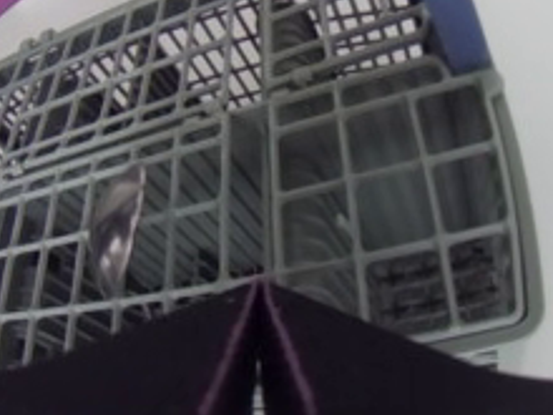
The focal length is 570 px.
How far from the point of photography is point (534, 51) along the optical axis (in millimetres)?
267

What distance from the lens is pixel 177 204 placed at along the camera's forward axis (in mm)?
135

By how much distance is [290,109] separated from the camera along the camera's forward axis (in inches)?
5.43

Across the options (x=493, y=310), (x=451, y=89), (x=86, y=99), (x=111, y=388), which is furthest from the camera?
(x=86, y=99)

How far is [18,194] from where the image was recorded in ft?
0.529

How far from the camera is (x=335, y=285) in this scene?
113 millimetres

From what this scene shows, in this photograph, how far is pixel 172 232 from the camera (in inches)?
5.05

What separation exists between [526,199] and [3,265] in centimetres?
13.8

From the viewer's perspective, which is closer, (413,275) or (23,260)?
(413,275)

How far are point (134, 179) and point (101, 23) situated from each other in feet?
0.301

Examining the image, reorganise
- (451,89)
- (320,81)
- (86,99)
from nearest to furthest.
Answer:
(451,89) < (320,81) < (86,99)

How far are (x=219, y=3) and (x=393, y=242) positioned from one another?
11.0cm

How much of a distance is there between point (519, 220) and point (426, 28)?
2.08 inches

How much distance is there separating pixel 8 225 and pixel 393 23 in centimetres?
12.5

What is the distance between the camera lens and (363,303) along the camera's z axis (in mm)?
105

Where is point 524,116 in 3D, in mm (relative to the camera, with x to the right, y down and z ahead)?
(118, -41, 251)

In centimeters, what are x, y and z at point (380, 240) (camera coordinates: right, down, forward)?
(2.1, 0.7, 11.4)

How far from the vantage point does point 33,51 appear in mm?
214

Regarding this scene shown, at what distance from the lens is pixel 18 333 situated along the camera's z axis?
139mm

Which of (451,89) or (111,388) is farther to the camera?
(451,89)

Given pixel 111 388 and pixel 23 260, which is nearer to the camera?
pixel 111 388

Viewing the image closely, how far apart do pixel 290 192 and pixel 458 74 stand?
4.7 cm

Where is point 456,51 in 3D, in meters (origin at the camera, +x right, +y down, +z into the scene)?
(0.040, -0.034, 0.118)
